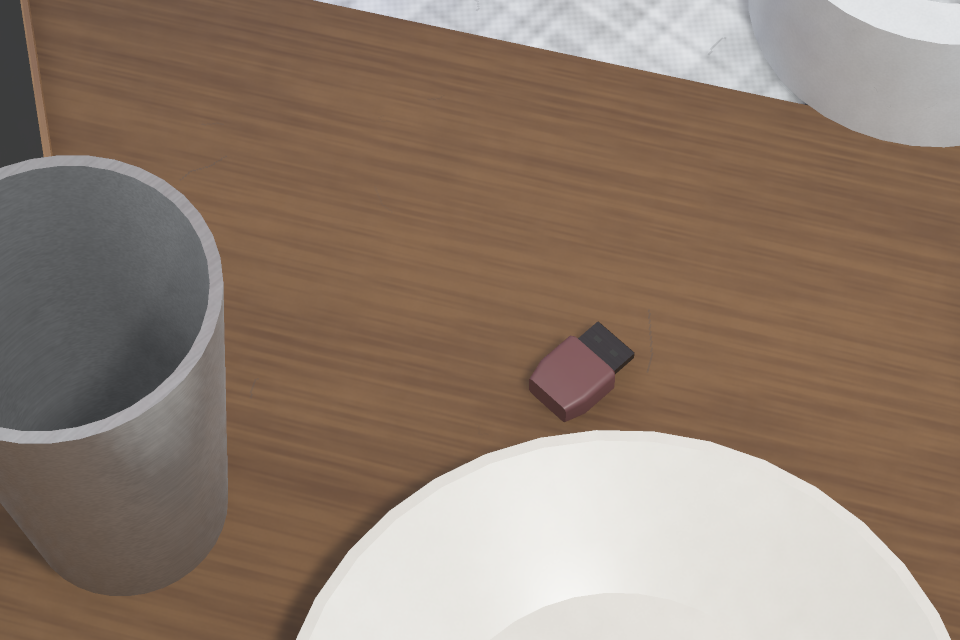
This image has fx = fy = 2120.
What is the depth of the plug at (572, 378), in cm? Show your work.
Physical size ≈ 2.8 cm
Edges: (546, 405), (615, 336)
Apparent size = √((615 − 546)² + (405 − 336)²) = 98 px
Distance from the camera = focal length × physical size / apparent size = 2120 × 2.8 / 98 = 60.6 cm
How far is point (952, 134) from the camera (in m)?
0.612
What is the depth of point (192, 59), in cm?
63.7
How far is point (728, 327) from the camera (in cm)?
58.7
